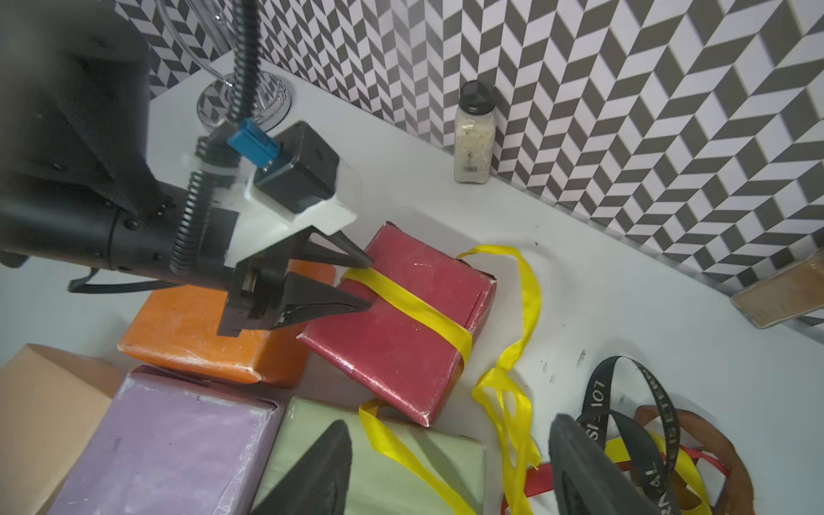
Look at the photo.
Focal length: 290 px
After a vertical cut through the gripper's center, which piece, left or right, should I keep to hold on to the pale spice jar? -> Right
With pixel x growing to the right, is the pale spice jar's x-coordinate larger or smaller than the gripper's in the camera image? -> Larger
